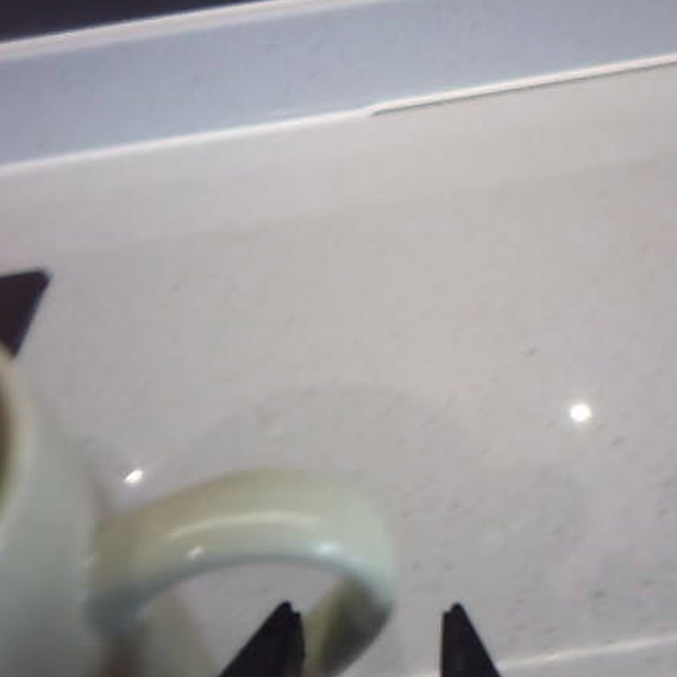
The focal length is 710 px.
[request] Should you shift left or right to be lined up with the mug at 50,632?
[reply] left
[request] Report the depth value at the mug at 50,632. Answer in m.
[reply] 0.083 meters
